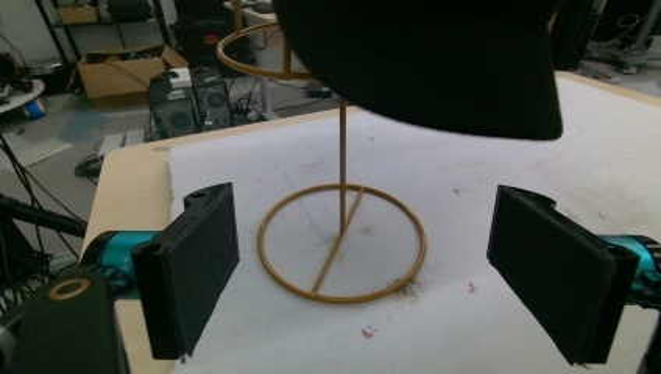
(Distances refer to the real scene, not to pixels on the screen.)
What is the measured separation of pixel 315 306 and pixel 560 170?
360 millimetres

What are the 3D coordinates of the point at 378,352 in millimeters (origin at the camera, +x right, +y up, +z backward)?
(33, -116, -235)

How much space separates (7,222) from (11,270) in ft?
0.523

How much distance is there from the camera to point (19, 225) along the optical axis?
135.2cm

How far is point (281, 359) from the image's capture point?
232 mm

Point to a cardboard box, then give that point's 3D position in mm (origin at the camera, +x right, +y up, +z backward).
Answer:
[125,70], at (-1366, 774, -2235)

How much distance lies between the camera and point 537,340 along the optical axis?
0.241 meters

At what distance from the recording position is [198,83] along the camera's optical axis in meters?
1.660

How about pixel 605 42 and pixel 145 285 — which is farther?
pixel 605 42

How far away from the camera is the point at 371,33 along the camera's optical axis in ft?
0.506

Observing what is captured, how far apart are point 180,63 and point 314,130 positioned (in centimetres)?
242.9

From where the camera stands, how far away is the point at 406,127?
0.530 metres

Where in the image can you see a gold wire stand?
(343, 234)

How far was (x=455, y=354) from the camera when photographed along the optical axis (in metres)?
0.233

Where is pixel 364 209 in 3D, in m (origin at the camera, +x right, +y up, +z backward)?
(0.036, -0.024, -0.366)

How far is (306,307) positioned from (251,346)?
0.049m

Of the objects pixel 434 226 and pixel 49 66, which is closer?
pixel 434 226

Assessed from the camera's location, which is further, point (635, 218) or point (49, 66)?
point (49, 66)

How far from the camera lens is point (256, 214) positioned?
14.25 inches
